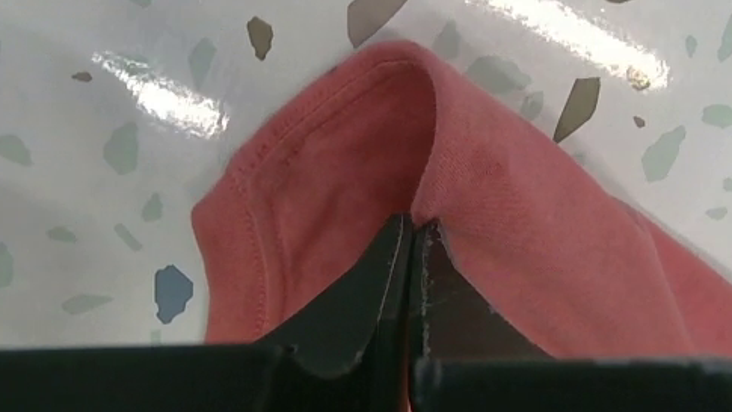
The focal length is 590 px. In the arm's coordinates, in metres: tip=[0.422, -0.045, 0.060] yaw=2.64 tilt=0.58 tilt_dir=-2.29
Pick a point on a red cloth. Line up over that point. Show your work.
Red cloth: at (393, 133)
Where the gripper would land: (400, 170)
Error right in the image ≈ -0.002 m
Error up in the image ≈ 0.012 m
Image right, in the arm's axes = (cos(yaw), sin(yaw)) = (cos(2.64), sin(2.64)) = (-0.877, 0.481)
Image up, in the arm's axes = (-sin(yaw), cos(yaw)) = (-0.481, -0.877)
Move = error right · image right + error up · image up = -0.002 · (-0.877, 0.481) + 0.012 · (-0.481, -0.877) = (-0.004, -0.011) m
Goal = tip + move = (0.422, -0.045) + (-0.004, -0.011) = (0.418, -0.056) m
Distance to move = √((-0.004)² + (-0.011)²) = 0.012 m
Lined up to begin with (within 0.02 m)? 0.012 < 0.02, so yes
